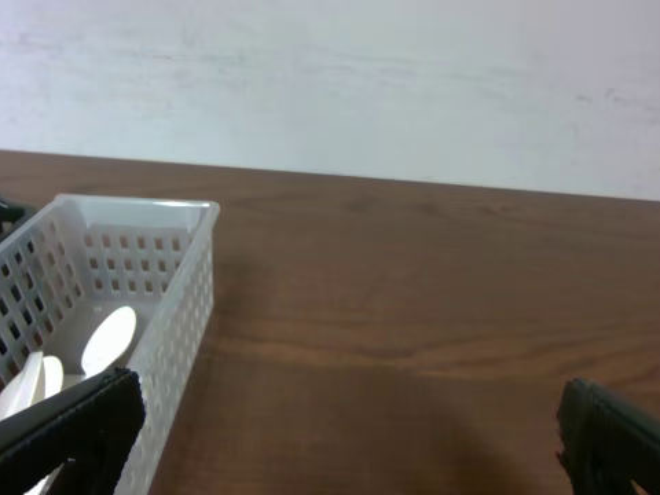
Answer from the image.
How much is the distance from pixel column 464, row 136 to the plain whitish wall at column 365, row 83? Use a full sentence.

distance from pixel column 464, row 136 to the plain whitish wall at column 365, row 83 is roughly 145 millimetres

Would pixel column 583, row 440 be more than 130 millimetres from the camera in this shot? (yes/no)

no

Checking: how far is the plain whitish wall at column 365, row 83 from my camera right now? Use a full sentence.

Judging by eye, the plain whitish wall at column 365, row 83 is 546 millimetres from the camera.

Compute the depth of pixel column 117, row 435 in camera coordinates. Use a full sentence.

Judging by eye, pixel column 117, row 435 is 90 millimetres from the camera.

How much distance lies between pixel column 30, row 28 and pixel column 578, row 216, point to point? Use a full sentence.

The distance from pixel column 30, row 28 to pixel column 578, row 216 is 706 millimetres.

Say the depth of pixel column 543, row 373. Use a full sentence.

Judging by eye, pixel column 543, row 373 is 324 millimetres from the camera.

